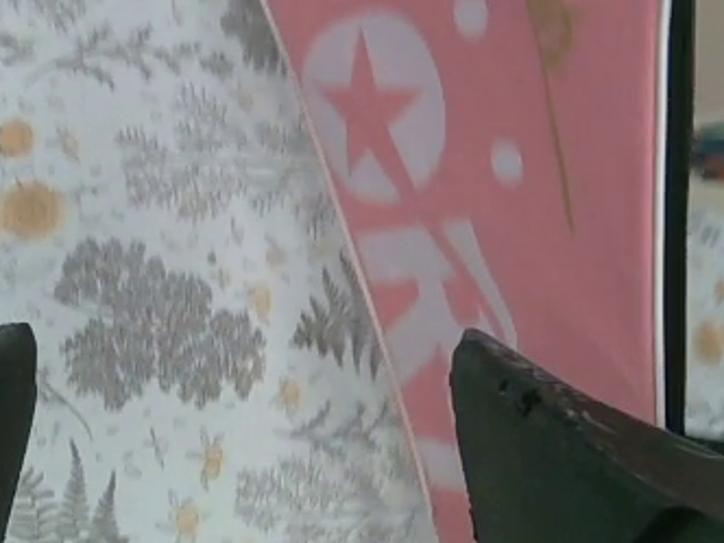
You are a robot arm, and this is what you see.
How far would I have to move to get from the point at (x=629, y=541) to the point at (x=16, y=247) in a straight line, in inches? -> 15.2 in
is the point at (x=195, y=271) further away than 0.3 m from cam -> Yep
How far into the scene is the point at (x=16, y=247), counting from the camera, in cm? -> 41.2 cm
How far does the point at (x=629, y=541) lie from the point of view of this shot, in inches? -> 3.3 in
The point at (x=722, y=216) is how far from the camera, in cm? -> 79.6 cm
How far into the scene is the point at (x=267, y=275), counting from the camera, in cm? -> 50.1 cm
